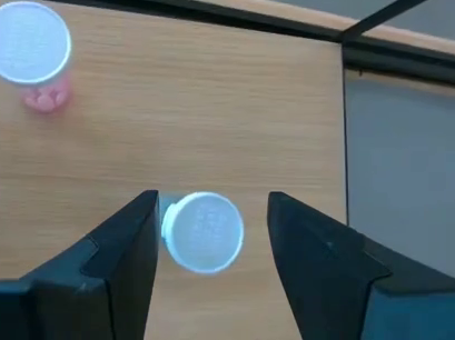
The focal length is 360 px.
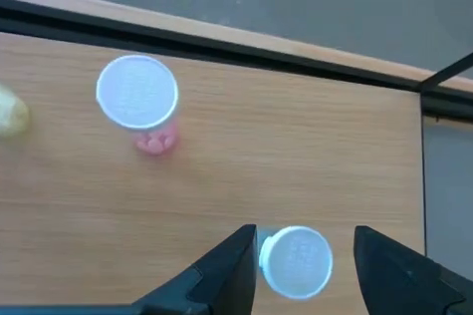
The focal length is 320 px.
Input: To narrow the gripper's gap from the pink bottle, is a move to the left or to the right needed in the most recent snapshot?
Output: left
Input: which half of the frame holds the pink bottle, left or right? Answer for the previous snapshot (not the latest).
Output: left
